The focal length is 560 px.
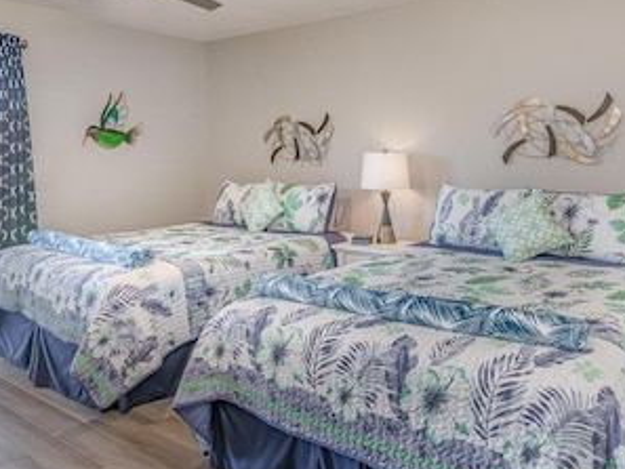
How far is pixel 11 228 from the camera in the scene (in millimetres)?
4275

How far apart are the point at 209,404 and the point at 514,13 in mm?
2950

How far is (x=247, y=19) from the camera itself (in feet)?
15.0

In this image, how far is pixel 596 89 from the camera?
3.16 metres

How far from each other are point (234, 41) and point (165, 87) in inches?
30.8

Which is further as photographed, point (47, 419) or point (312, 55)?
point (312, 55)

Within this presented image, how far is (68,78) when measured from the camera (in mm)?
4569

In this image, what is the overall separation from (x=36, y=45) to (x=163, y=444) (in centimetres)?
322

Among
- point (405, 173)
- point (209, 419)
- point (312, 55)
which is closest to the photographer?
point (209, 419)

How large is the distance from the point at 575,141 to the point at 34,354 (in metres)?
3.44

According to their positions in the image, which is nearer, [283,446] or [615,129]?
[283,446]

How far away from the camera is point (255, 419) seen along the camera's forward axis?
7.64 ft

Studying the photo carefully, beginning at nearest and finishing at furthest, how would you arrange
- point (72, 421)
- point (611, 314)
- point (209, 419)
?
1. point (611, 314)
2. point (209, 419)
3. point (72, 421)

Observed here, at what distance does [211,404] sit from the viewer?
242 cm

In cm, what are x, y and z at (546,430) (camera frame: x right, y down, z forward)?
(64, 52, 151)

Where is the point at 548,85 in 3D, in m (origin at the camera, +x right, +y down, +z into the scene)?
(1.52, -0.96, 3.34)

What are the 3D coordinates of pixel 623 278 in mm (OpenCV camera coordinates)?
(1453, 198, 2489)

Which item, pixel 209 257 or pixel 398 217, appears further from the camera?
pixel 398 217

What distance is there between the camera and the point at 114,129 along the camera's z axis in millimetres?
4895

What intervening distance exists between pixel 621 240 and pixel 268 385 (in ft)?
6.50

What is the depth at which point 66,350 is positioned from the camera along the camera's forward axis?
328cm

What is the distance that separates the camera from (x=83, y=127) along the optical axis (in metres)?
4.71

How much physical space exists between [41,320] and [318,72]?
107 inches
